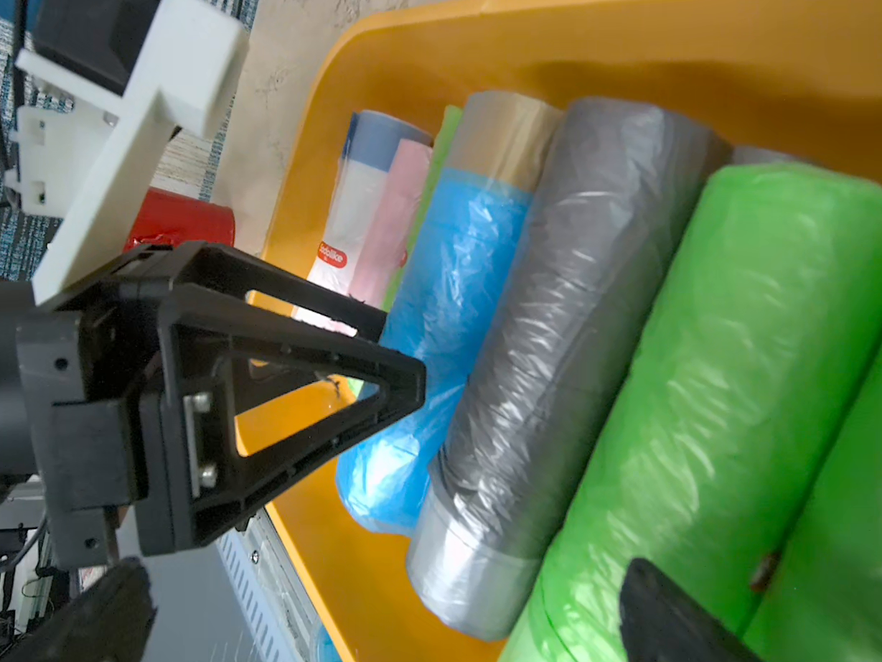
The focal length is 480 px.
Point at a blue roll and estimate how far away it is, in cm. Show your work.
Location: (475, 218)
Endpoints: (362, 524), (492, 178)
Size in pixels = √((492 − 362)² + (524 − 178)²) = 370 px
Real size ≈ 12.5 cm
Distance from the camera = focal length × real size / size in pixels = 480 × 12.5 / 370 = 16.2 cm
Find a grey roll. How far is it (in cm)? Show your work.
Location: (633, 159)
Endpoints: (431, 610), (657, 107)
Size in pixels = √((657 − 431)² + (610 − 107)²) = 551 px
Real size ≈ 14.7 cm
Distance from the camera = focal length × real size / size in pixels = 480 × 14.7 / 551 = 12.8 cm
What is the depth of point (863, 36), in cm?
11.5
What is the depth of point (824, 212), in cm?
9.4
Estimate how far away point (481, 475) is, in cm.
14.3
